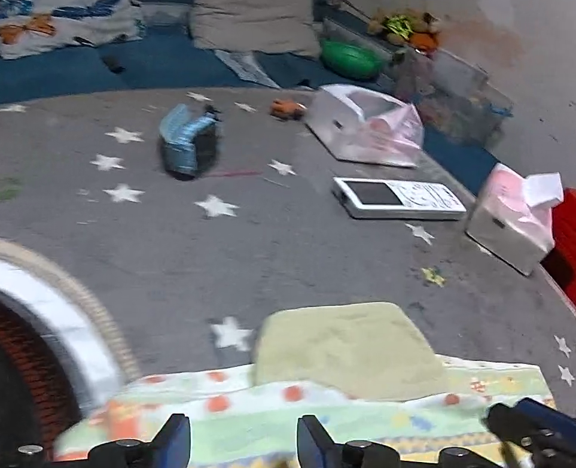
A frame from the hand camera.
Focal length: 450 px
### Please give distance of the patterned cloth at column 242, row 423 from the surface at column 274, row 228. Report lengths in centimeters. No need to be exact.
18 centimeters

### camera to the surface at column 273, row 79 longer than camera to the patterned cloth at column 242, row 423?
yes

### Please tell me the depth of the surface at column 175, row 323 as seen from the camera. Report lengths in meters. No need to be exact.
0.25 meters

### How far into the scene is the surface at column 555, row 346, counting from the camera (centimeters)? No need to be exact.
36 centimeters

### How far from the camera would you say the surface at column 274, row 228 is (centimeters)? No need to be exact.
35 centimeters

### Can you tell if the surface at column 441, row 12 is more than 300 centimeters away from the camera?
no

